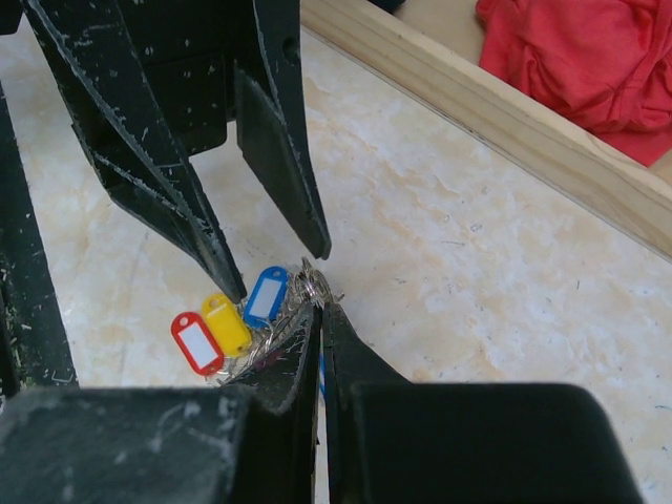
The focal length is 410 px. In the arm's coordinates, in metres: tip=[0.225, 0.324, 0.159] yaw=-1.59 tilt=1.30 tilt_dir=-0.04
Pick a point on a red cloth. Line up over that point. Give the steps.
Red cloth: at (591, 58)
Spot straight below the gripper: (307, 373)
Error right in the image ≈ 0.210 m
Error up in the image ≈ 0.229 m
Image right, in the arm's axes = (cos(yaw), sin(yaw)) = (cos(-1.59), sin(-1.59)) = (-0.019, -1.000)
Image up, in the arm's axes = (-sin(yaw), cos(yaw)) = (1.000, -0.019)
Move = error right · image right + error up · image up = 0.210 · (-0.019, -1.000) + 0.229 · (1.000, -0.019) = (0.225, -0.214) m
New position = tip + move = (0.225, 0.324) + (0.225, -0.214) = (0.450, 0.110) m
Distance to move = √(0.225² + (-0.214)²) = 0.311 m
Lined up already (within 0.02 m)? 0.311 ≥ 0.02, so no
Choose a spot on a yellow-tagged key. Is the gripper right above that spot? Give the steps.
Yellow-tagged key: at (223, 319)
Spot straight below the gripper: (307, 373)
Error right in the image ≈ -0.060 m
Error up in the image ≈ 0.034 m
Image right, in the arm's axes = (cos(yaw), sin(yaw)) = (cos(-1.59), sin(-1.59)) = (-0.019, -1.000)
Image up, in the arm's axes = (-sin(yaw), cos(yaw)) = (1.000, -0.019)
Move = error right · image right + error up · image up = -0.060 · (-0.019, -1.000) + 0.034 · (1.000, -0.019) = (0.035, 0.059) m
New position = tip + move = (0.225, 0.324) + (0.035, 0.059) = (0.260, 0.383) m
Distance to move = √(0.035² + 0.059²) = 0.069 m
Lined up (within 0.02 m)? 0.069 ≥ 0.02, so no
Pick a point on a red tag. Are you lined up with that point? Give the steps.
Red tag: at (196, 343)
Spot straight below the gripper: (307, 373)
Error right in the image ≈ -0.076 m
Error up in the image ≈ 0.018 m
Image right, in the arm's axes = (cos(yaw), sin(yaw)) = (cos(-1.59), sin(-1.59)) = (-0.019, -1.000)
Image up, in the arm's axes = (-sin(yaw), cos(yaw)) = (1.000, -0.019)
Move = error right · image right + error up · image up = -0.076 · (-0.019, -1.000) + 0.018 · (1.000, -0.019) = (0.019, 0.076) m
New position = tip + move = (0.225, 0.324) + (0.019, 0.076) = (0.244, 0.400) m
Distance to move = √(0.019² + 0.076²) = 0.078 m
Lined up (within 0.02 m)? 0.078 ≥ 0.02, so no
